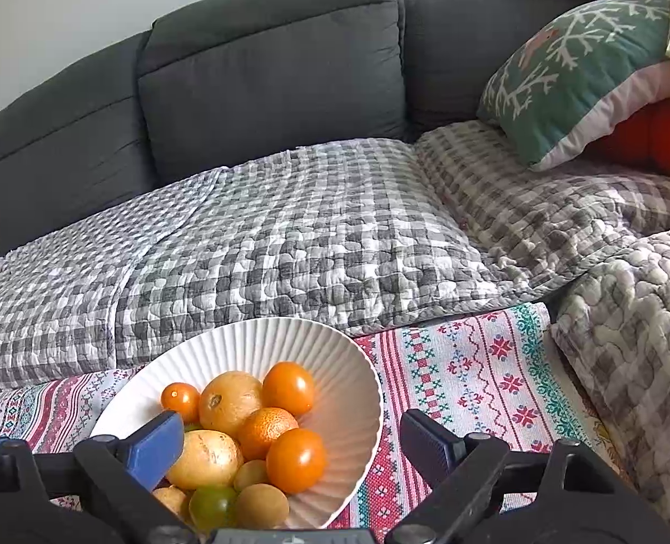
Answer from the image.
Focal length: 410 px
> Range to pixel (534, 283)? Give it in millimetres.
289
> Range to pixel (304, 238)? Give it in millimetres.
397
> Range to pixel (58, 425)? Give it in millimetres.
316
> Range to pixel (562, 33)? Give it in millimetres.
346
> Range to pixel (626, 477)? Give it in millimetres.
175
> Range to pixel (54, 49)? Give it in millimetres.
897
